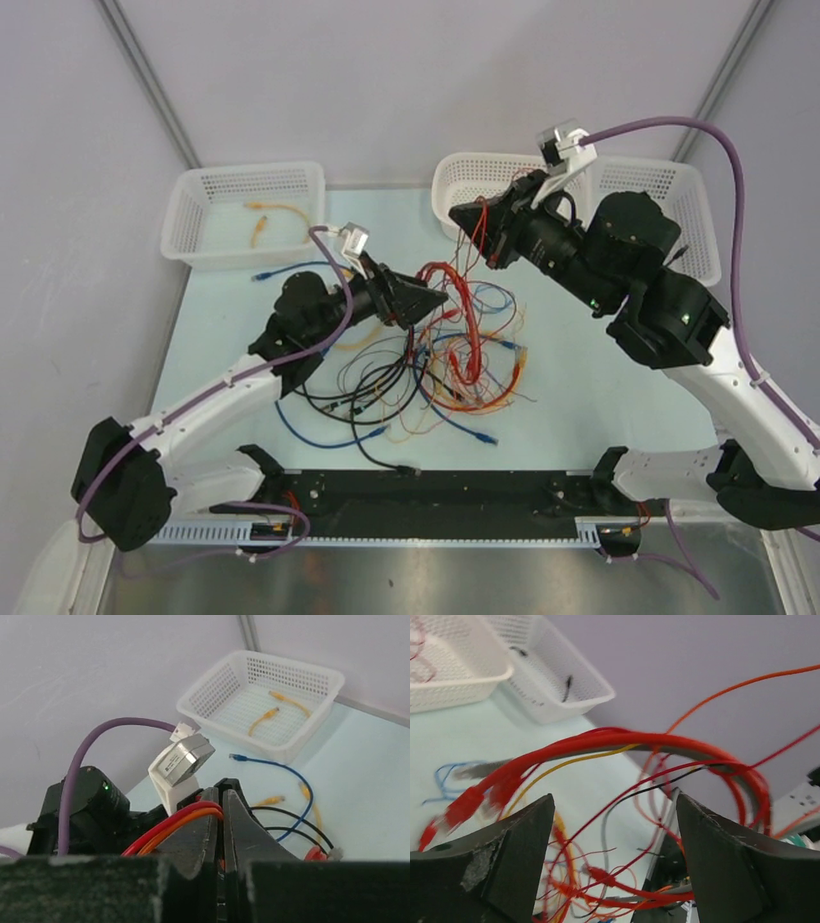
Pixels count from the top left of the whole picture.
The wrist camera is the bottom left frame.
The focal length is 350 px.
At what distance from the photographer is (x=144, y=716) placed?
0.878 meters

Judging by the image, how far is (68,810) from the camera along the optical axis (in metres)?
0.306

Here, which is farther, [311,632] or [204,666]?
[204,666]

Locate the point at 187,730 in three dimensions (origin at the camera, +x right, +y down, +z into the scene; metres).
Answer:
(-0.016, -0.035, 0.319)

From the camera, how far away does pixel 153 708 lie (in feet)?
2.888

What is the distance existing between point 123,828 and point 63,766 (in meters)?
0.523

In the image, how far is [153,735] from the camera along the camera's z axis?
0.916 metres

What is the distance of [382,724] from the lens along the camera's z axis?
0.753 m

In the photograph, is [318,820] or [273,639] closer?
[318,820]

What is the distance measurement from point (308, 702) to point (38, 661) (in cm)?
61.1

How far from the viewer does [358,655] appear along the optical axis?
735mm

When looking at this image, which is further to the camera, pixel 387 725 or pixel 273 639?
pixel 273 639

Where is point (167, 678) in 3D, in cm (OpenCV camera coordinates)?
(-9.4, -22.7, 86.8)

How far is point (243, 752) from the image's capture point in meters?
0.837

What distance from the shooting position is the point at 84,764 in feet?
2.714

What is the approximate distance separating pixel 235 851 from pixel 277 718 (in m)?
0.816

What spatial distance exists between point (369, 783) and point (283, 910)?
2.364 feet
